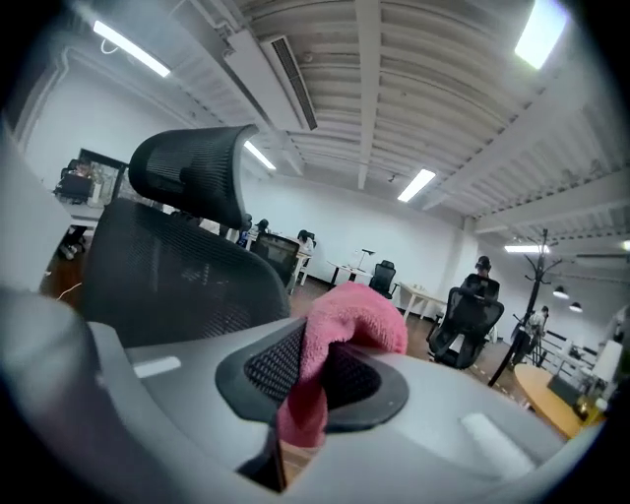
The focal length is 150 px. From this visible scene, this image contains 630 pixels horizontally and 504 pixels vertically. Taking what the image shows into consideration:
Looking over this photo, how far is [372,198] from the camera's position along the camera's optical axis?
3460 mm

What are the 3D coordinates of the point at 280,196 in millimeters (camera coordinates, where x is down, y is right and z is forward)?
(-1476, -1008, 4059)

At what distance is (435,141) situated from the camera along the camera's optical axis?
148.7 cm

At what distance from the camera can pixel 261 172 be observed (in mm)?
3971

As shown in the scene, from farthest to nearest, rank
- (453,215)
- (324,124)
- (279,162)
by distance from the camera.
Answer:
(279,162), (453,215), (324,124)

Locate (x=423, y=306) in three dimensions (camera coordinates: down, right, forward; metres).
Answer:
(1.421, 2.625, 3.015)

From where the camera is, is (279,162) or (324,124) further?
(279,162)

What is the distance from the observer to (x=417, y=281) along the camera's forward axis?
3115 mm

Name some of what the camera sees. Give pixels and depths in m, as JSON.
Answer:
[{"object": "cloth", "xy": [345, 330], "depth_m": 0.088}]

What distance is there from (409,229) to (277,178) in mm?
3857

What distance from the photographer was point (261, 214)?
415.8 centimetres

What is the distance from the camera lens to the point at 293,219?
391.7 cm

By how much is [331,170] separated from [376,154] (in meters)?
1.543

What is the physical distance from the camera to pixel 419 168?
2.237 m

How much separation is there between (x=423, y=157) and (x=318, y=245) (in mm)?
2880

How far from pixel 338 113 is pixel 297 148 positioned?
5.080 feet

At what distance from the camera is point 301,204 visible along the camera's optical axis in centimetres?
389.1

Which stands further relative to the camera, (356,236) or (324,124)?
(356,236)
